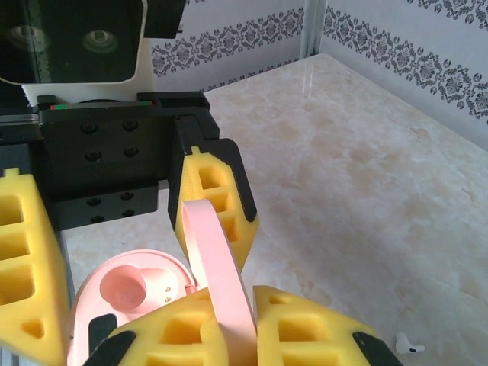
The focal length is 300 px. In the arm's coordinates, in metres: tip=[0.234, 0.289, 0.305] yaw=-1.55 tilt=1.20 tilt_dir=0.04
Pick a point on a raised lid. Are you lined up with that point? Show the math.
Raised lid: pixel (213, 259)
Spot straight below the gripper: (246, 299)
Error right in the picture ≈ -0.007 m
Error up in the picture ≈ -0.001 m
Picture right, in the arm's axes = (cos(yaw), sin(yaw)) = (cos(-1.55), sin(-1.55)) = (0.021, -1.000)
Picture up, in the arm's axes = (-sin(yaw), cos(yaw)) = (1.000, 0.021)
Move = error right · picture right + error up · picture up = -0.007 · (0.021, -1.000) + (-0.001) · (1.000, 0.021) = (-0.001, 0.007) m
Goal = tip + move = (0.234, 0.289) + (-0.001, 0.007) = (0.233, 0.296) m
Length of the move = √((-0.001)² + 0.007²) = 0.007 m
Lined up (within 0.02 m)? 0.007 < 0.02, so yes
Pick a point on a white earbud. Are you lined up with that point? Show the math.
White earbud: pixel (408, 345)
Spot straight below the gripper: (246, 299)
Error right in the picture ≈ 0.169 m
Error up in the picture ≈ 0.054 m (as if seen from straight overhead; perspective puts the point's pixel below the landing spot)
Picture right, in the arm's axes = (cos(yaw), sin(yaw)) = (cos(-1.55), sin(-1.55)) = (0.021, -1.000)
Picture up, in the arm's axes = (-sin(yaw), cos(yaw)) = (1.000, 0.021)
Move = error right · picture right + error up · picture up = 0.169 · (0.021, -1.000) + 0.054 · (1.000, 0.021) = (0.058, -0.168) m
Goal = tip + move = (0.234, 0.289) + (0.058, -0.168) = (0.292, 0.121) m
Length of the move = √(0.058² + (-0.168)²) = 0.178 m
Lined up (within 0.02 m)? 0.178 ≥ 0.02, so no
